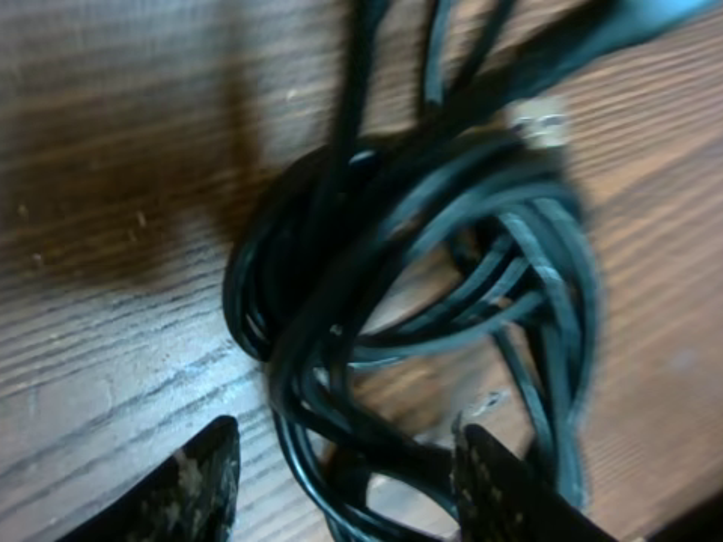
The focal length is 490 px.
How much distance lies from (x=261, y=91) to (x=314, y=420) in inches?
3.32

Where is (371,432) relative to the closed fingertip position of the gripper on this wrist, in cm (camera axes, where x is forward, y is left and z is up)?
(4.5, -0.5, -1.3)

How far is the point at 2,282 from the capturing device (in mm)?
101

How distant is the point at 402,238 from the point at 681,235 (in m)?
0.124

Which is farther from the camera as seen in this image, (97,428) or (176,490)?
(97,428)

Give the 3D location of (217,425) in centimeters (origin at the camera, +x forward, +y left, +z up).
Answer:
(8.5, 2.5, -2.7)

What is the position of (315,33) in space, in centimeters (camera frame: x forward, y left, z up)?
(10.7, 1.0, 5.2)

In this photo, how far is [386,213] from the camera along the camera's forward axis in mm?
112

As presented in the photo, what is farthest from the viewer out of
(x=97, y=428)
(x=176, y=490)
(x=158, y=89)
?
(x=97, y=428)

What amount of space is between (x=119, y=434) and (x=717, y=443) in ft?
0.888

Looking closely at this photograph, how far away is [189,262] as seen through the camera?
11.4cm

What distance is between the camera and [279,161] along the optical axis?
4.50 inches

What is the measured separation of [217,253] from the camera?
0.116 meters

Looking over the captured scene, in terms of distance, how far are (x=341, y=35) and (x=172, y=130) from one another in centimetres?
4.3

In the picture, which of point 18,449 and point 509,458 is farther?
point 18,449

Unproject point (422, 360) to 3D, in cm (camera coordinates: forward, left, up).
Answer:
(15.2, -1.9, -2.8)

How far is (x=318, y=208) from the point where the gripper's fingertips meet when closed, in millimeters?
53

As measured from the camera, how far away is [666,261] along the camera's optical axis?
0.587 ft

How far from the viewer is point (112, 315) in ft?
0.368

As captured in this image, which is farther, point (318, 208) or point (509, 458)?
point (318, 208)

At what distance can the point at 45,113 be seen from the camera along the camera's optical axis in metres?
0.094

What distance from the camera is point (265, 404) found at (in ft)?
0.447

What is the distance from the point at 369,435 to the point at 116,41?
0.115 m

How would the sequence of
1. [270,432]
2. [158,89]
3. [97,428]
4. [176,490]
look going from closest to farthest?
1. [176,490]
2. [158,89]
3. [97,428]
4. [270,432]

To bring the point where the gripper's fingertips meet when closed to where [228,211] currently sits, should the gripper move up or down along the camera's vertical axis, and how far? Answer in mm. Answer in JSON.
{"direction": "up", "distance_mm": 48}

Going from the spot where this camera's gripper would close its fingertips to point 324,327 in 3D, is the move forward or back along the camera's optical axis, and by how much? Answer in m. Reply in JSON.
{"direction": "forward", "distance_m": 0.023}

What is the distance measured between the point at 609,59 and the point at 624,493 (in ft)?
0.630
